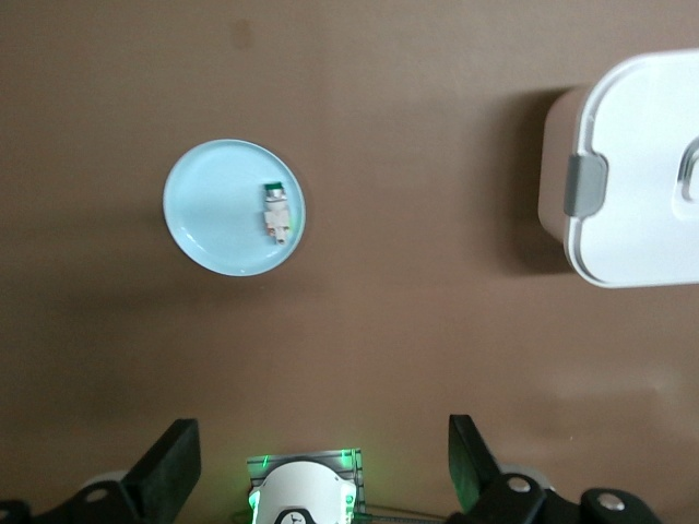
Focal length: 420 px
Depth reading at the spot at pixel column 426, row 463?
1) 74 centimetres
2) 52 centimetres
3) 37 centimetres
4) 26 centimetres
1) 74 centimetres
Depth reading at the spot at pixel column 22, row 206?
1) 95 centimetres
2) 159 centimetres
3) 56 centimetres
3) 56 centimetres
Depth reading at the spot at pixel column 203, row 477?
1) 73 centimetres
2) 47 centimetres
3) 114 centimetres
1) 73 centimetres
Depth reading at the spot at pixel column 458, row 390?
1) 69 centimetres
2) 104 centimetres
3) 46 centimetres
1) 69 centimetres
Depth reading at the spot at pixel column 7, row 253?
1) 18 centimetres
2) 58 centimetres
3) 32 centimetres
2) 58 centimetres
